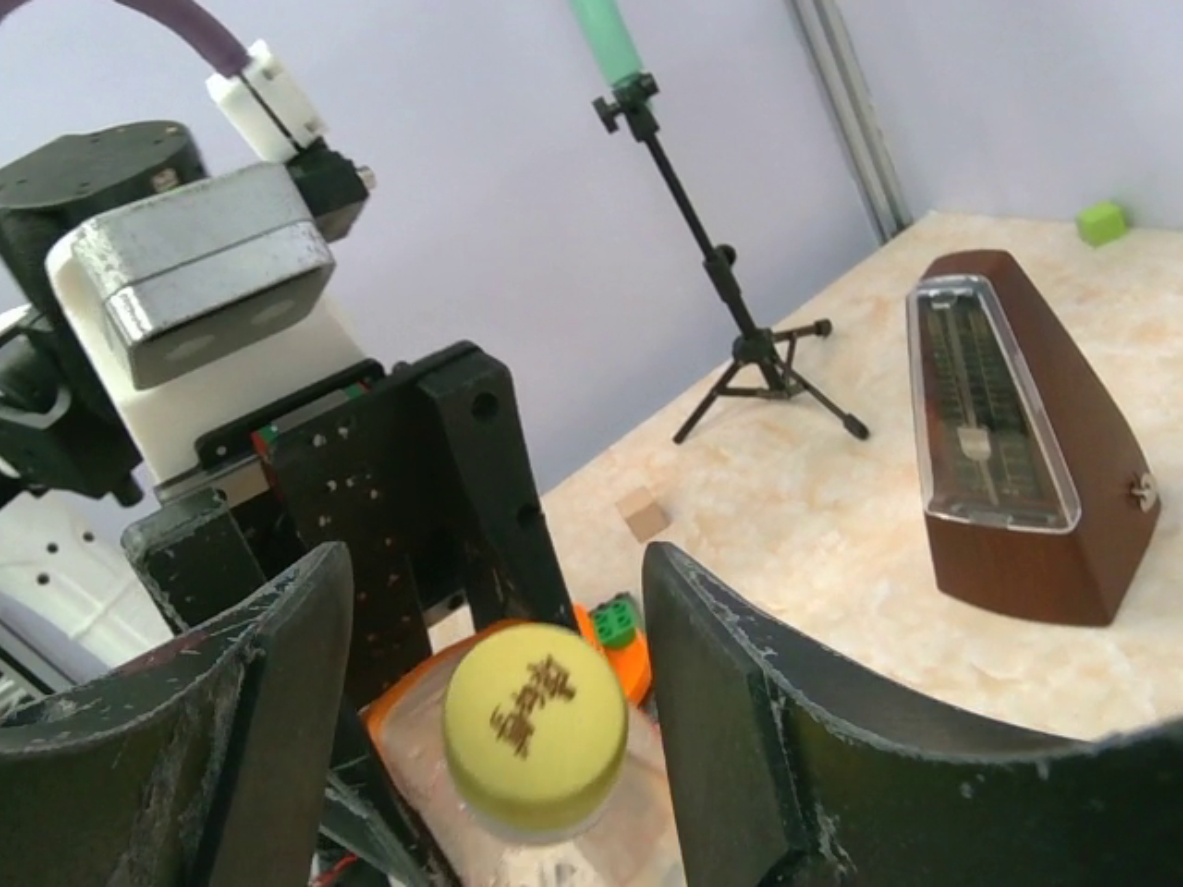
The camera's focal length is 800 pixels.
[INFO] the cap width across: 2.8 cm
